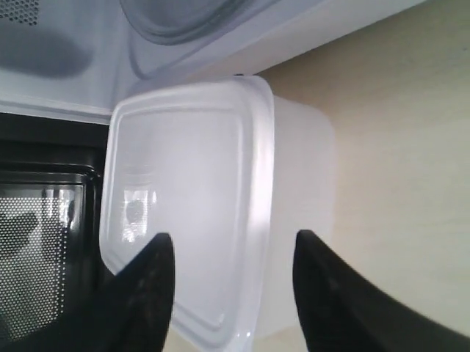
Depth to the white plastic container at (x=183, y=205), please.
19.3cm

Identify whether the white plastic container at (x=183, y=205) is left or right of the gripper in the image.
left

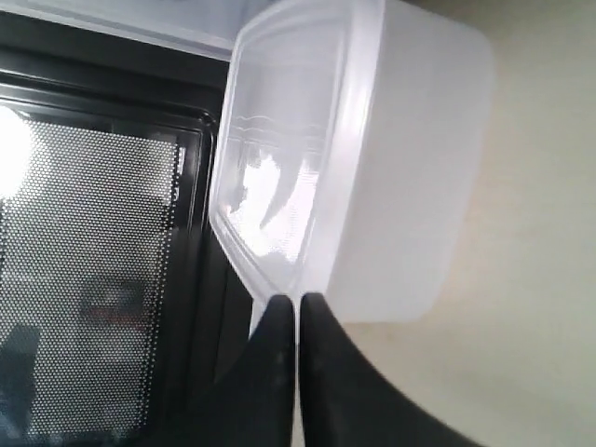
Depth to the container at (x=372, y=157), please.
15.1cm

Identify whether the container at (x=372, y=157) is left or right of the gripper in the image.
right

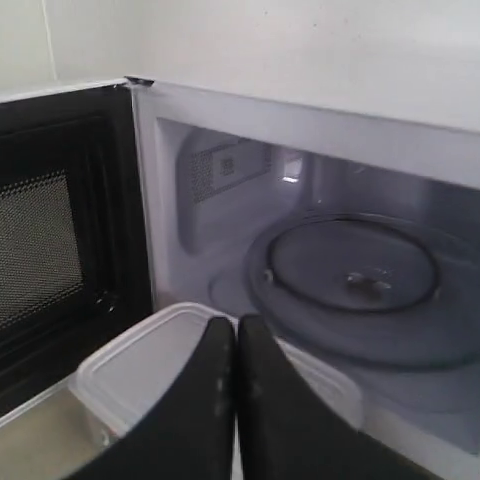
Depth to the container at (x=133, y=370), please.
35.9cm

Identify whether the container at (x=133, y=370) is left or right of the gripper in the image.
left

